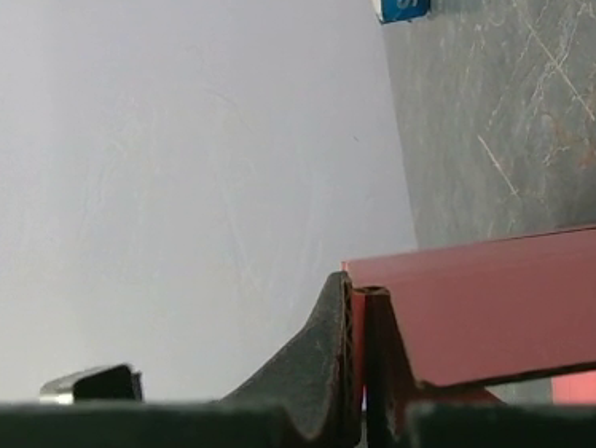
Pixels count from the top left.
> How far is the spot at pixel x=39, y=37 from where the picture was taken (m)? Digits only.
0.776
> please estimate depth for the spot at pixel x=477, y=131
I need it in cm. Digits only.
32.0
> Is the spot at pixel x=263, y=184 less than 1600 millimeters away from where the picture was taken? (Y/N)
Y
